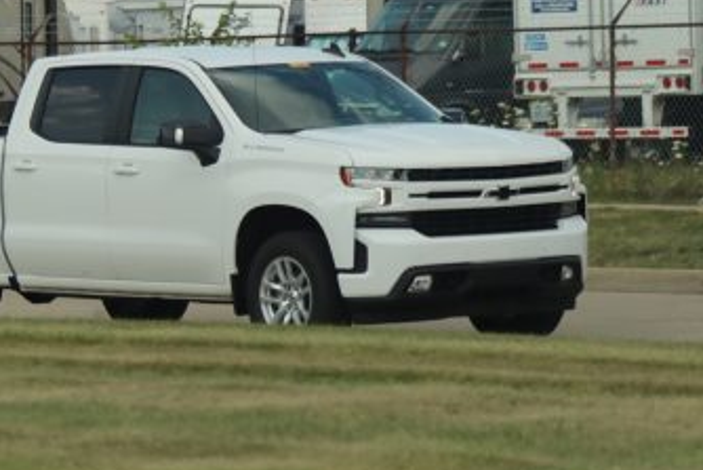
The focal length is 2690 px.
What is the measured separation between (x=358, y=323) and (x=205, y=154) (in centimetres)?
141

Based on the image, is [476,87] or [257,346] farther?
[476,87]

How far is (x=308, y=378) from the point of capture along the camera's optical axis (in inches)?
498

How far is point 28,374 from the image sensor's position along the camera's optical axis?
12949 millimetres

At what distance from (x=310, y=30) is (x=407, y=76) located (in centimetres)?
1528

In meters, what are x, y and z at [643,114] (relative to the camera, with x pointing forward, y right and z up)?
(32.86, 3.54, 1.46)

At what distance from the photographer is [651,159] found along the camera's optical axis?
31.9m

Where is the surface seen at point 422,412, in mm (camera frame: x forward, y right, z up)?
(11322, 295, -742)

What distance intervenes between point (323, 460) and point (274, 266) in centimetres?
589

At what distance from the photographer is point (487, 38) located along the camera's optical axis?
118 ft

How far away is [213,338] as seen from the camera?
47.1ft

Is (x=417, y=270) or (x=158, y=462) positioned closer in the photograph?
(x=158, y=462)

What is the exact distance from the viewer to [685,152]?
32512 mm

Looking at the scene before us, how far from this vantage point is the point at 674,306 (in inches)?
821

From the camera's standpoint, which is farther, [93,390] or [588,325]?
[588,325]

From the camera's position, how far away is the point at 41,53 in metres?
45.6

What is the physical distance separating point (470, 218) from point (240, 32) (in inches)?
1240

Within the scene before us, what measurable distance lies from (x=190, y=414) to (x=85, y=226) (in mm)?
5672

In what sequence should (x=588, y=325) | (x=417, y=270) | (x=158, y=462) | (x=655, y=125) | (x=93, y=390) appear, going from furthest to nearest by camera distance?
(x=655, y=125) > (x=588, y=325) > (x=417, y=270) > (x=93, y=390) > (x=158, y=462)

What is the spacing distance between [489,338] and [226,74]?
3211 mm

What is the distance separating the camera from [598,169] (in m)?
29.2

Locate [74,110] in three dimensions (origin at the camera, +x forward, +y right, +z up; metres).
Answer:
(17.22, -1.78, 0.80)

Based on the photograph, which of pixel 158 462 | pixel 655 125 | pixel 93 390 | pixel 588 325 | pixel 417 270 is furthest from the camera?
pixel 655 125
